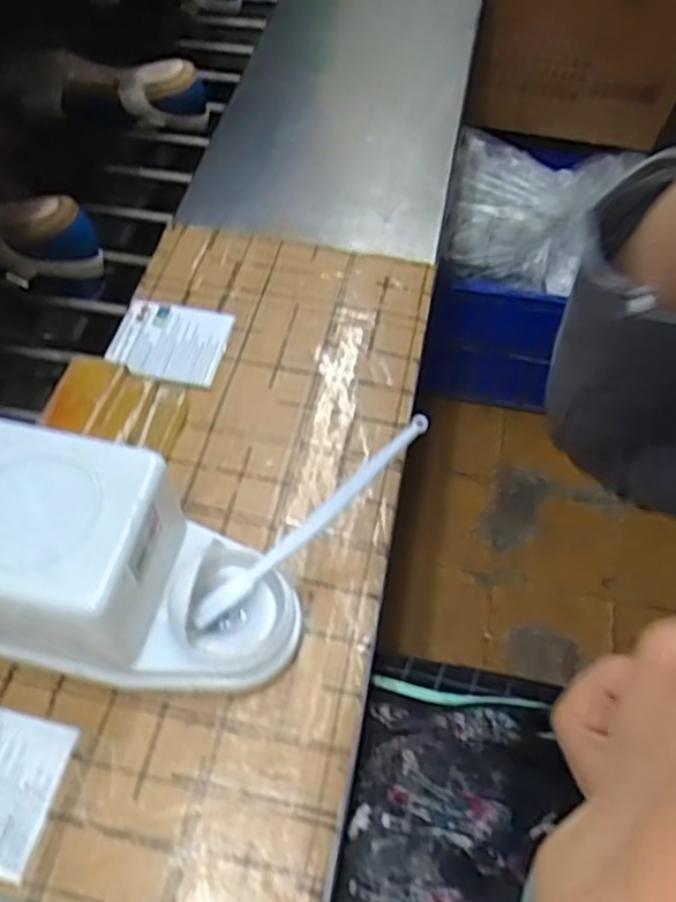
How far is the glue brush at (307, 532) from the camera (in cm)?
42.4
